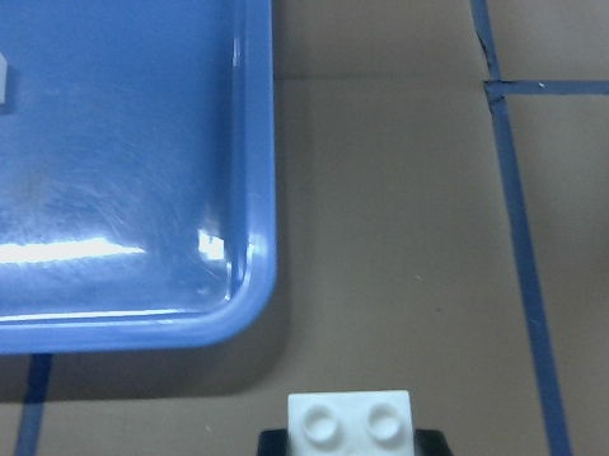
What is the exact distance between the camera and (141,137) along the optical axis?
33.9 centimetres

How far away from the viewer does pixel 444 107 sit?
34.4 centimetres

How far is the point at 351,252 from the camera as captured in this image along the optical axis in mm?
304

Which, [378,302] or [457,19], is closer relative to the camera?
[378,302]

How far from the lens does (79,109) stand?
350mm

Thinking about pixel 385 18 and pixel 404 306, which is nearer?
pixel 404 306

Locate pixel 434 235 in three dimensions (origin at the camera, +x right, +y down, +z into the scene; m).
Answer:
(0.067, 0.004, 0.307)

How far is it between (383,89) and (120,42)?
16.6cm

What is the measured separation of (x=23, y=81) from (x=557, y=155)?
0.314 metres

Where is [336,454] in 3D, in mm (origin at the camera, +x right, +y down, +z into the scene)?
(8, 58, 150)

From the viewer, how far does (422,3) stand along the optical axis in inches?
15.06

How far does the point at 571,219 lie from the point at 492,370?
9.4 cm

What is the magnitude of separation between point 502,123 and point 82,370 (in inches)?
10.19

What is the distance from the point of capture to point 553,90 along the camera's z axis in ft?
1.137

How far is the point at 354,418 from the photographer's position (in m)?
0.153

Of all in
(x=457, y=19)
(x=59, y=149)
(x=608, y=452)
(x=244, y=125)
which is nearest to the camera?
(x=608, y=452)

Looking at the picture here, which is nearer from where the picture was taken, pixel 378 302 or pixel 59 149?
pixel 378 302

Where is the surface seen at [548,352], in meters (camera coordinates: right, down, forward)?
(0.115, 0.059, 0.276)

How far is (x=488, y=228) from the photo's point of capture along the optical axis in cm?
30.8

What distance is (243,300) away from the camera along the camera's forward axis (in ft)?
0.845

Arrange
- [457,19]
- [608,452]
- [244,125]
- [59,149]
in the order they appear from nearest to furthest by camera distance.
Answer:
[608,452]
[244,125]
[59,149]
[457,19]

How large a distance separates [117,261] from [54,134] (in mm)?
93

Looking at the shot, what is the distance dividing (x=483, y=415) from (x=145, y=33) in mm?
296
